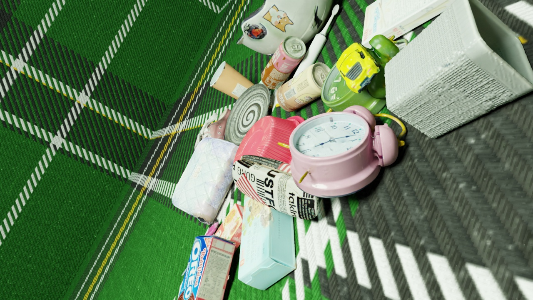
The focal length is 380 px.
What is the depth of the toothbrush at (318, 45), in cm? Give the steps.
Edge pixels: (336, 4), (298, 75)
Physical span parallel to the image plane ~ 17.5 cm
Span in the image = sqrt((336 - 298)**2 + (75 - 4)**2) = 81 px
Distance from the camera = focal length * physical span / span in the image = 380 * 17.5 / 81 = 82.1 cm
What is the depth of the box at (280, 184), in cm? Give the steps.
Edge pixels: (232, 168), (323, 210)
Physical span parallel to the image plane ~ 15.1 cm
Span in the image = sqrt((323 - 232)**2 + (210 - 168)**2) = 100 px
Distance from the camera = focal length * physical span / span in the image = 380 * 15.1 / 100 = 57.4 cm
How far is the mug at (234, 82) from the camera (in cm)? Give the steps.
Edge pixels: (215, 71), (243, 92)
Physical span parallel to the image plane ~ 9.7 cm
Span in the image = sqrt((243 - 215)**2 + (92 - 71)**2) = 35 px
Distance from the camera = focal length * physical span / span in the image = 380 * 9.7 / 35 = 105.3 cm
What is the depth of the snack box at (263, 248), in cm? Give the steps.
Edge pixels: (267, 206), (260, 289)
Physical span parallel to the image plane ~ 13.2 cm
Span in the image = sqrt((267 - 260)**2 + (289 - 206)**2) = 83 px
Distance from the camera = focal length * physical span / span in the image = 380 * 13.2 / 83 = 60.4 cm
